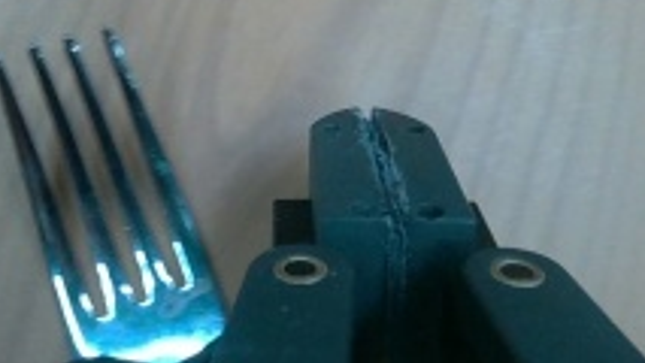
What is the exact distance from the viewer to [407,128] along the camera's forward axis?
0.317 feet

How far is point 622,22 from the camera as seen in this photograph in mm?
132

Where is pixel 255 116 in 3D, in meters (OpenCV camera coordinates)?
(-0.012, -0.012, 0.116)

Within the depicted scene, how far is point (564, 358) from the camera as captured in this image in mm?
58

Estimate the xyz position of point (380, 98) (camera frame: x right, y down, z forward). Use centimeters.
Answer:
(1.1, -1.5, 12.0)

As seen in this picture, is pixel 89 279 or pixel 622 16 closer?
pixel 89 279

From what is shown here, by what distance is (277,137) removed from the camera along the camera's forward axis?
0.116m

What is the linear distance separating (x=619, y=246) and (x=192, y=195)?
0.257 ft

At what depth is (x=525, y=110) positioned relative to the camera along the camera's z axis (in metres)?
0.125

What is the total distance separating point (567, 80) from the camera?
0.128 meters

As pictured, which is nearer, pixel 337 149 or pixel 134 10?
pixel 337 149

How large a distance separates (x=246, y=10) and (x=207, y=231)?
0.041 meters

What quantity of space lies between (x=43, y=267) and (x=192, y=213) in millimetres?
25

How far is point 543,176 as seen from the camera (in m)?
0.123

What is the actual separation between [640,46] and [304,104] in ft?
0.231

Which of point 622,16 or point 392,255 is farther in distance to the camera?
point 622,16

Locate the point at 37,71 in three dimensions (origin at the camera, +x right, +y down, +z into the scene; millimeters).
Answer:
(-49, -19, 110)

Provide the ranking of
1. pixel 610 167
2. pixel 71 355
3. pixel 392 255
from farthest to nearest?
pixel 610 167 > pixel 71 355 > pixel 392 255

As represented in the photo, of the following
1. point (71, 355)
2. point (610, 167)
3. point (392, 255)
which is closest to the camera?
point (392, 255)

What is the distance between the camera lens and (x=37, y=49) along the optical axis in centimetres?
11.1

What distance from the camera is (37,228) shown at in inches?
4.22

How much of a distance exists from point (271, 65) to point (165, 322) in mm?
50

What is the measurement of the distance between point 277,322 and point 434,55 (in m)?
0.076
